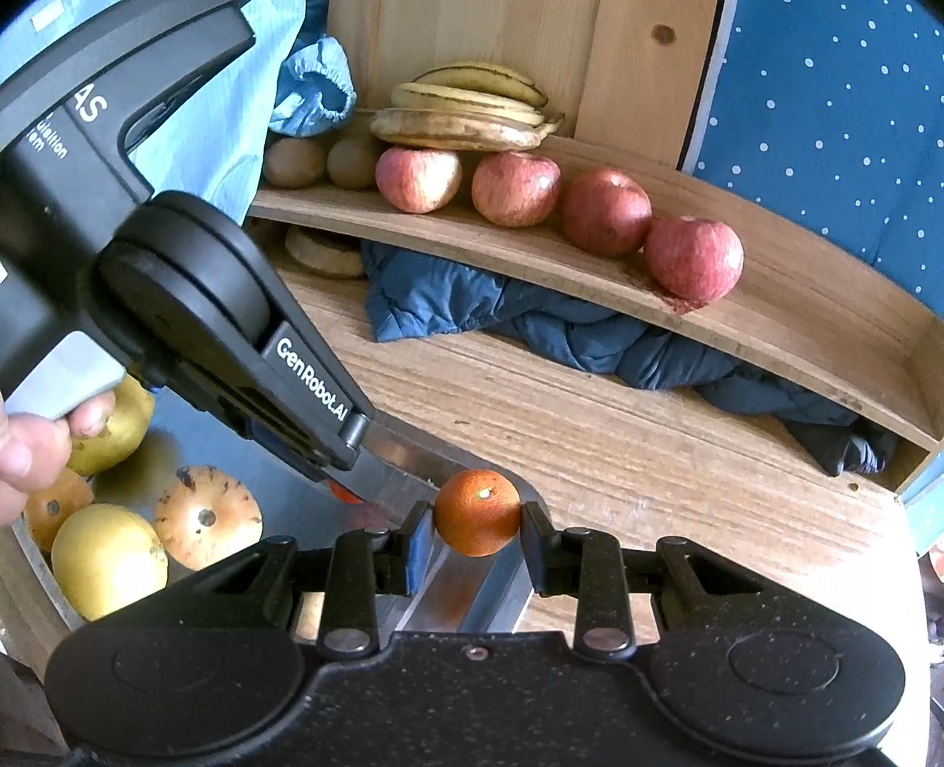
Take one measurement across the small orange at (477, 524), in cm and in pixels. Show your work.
Physical span: about 2.9 cm
Edges: (477, 469), (477, 556)
Span in pixels = 556 - 469 = 87 px
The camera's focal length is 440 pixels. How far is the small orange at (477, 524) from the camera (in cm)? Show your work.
Depth = focal length * physical span / span in pixels = 440 * 2.9 / 87 = 14.7 cm
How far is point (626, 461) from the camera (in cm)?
25.7
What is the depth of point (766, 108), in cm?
22.1
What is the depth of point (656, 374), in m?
0.294
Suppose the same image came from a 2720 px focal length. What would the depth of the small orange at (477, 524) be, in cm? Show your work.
Depth = focal length * physical span / span in pixels = 2720 * 2.9 / 87 = 90.7 cm
